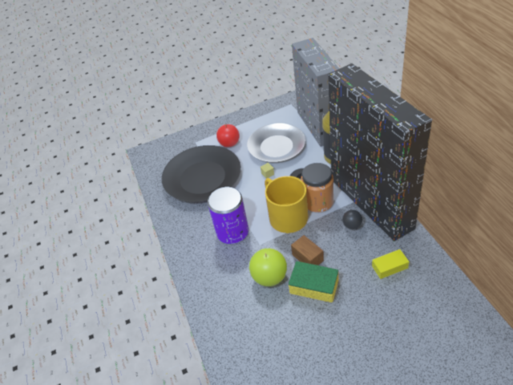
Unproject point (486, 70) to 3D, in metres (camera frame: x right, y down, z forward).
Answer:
(0.560, -0.297, 1.269)

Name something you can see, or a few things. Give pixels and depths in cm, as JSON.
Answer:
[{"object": "ball", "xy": [352, 219], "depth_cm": 110.0}, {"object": "block", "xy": [389, 264], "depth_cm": 103.0}]

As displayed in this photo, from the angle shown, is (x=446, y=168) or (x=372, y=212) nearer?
(x=372, y=212)

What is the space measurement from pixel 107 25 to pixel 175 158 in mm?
3004

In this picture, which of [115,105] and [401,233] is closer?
[401,233]

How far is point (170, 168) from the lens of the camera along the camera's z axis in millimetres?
1311

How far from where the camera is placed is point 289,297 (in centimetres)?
103.3

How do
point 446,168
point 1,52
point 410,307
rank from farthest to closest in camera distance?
point 1,52 → point 446,168 → point 410,307

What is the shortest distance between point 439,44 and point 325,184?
0.595 m

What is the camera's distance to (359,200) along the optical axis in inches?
45.35

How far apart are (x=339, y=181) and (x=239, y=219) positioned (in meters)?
0.263

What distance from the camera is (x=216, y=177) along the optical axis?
128.6 cm

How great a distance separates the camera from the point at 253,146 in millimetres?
1336

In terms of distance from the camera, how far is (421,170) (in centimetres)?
97.6

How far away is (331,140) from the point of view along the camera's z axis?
1.142m

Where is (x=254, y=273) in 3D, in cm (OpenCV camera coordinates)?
(-0.4, 15.9, 102.1)

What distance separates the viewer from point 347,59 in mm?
3232

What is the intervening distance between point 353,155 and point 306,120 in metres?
0.315
